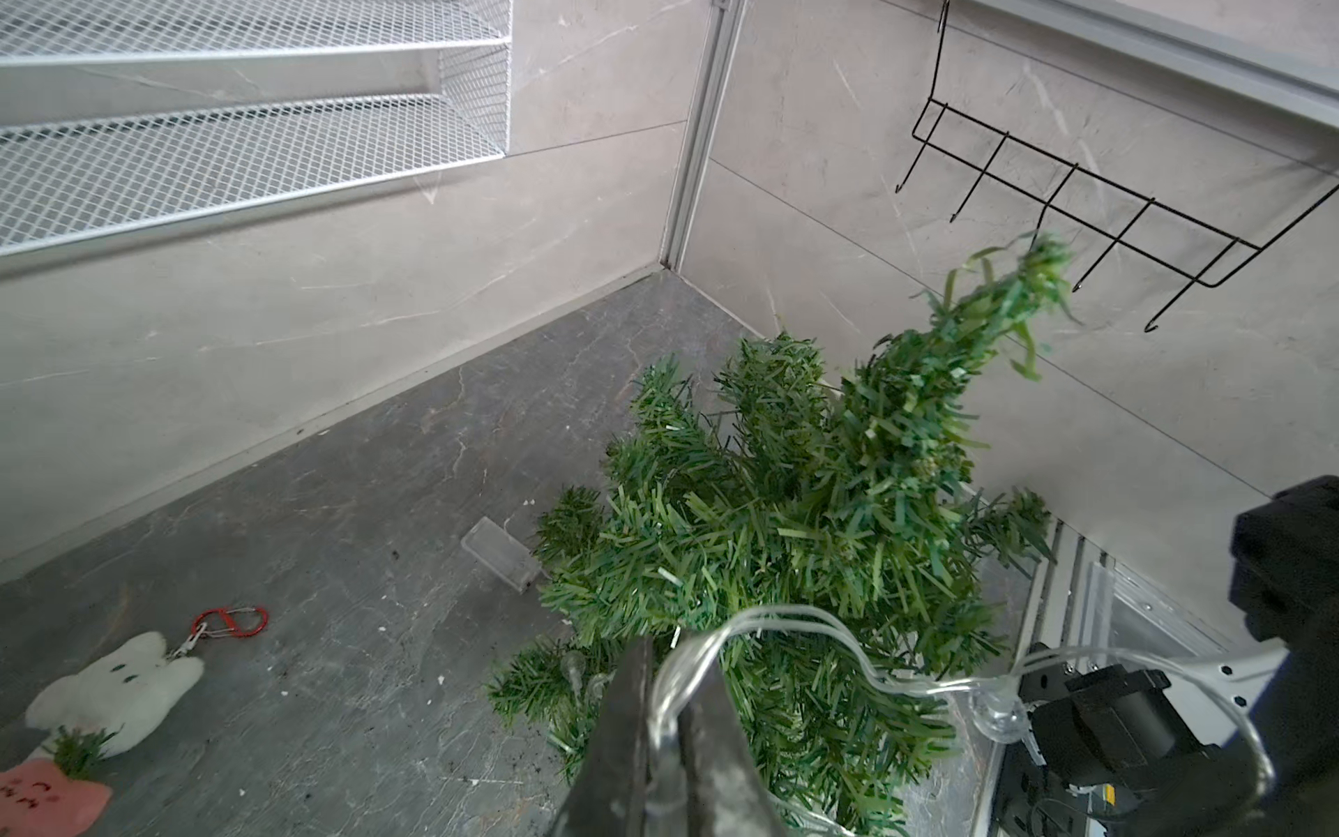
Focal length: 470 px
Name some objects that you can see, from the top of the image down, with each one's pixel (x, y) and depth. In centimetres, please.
1. white metal mesh shelf: [447, 114], 41.8 cm
2. green artificial christmas tree: [850, 501], 14.5 cm
3. clear plastic piece: [487, 541], 46.9 cm

